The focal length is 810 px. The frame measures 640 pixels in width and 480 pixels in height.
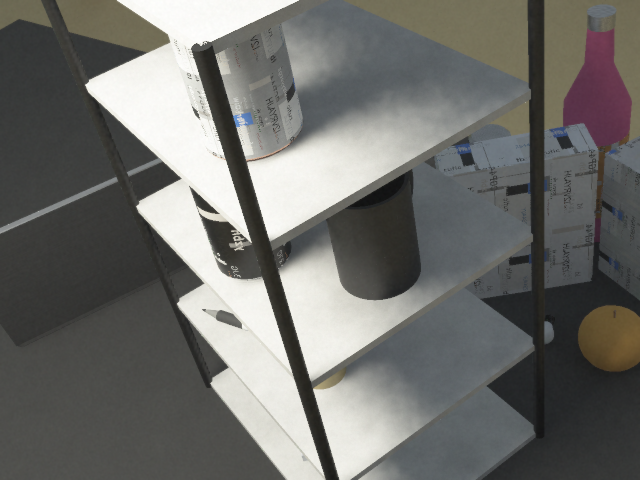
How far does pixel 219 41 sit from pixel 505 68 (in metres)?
2.312

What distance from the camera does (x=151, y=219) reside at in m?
0.772

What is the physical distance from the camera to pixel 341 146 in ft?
1.849

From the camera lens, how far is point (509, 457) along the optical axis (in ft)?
2.723

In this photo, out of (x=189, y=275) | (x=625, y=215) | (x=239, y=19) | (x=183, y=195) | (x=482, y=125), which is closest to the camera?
(x=239, y=19)

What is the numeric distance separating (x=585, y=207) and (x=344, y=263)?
0.406m

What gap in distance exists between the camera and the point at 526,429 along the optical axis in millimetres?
843

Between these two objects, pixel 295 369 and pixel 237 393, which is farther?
pixel 237 393

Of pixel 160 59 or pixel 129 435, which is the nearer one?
pixel 160 59

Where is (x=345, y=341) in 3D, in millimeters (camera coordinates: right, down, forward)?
(19, 76, 611)

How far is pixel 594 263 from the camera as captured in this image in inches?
39.87

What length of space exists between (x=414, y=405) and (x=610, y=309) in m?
0.279

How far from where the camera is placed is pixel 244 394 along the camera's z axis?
3.103 feet

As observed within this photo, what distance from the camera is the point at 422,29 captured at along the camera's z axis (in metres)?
2.886

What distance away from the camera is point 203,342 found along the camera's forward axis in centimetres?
103.1

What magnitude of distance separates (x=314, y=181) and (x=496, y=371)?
301 mm

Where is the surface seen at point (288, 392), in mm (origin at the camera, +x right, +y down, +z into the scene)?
(-29, 143, 760)
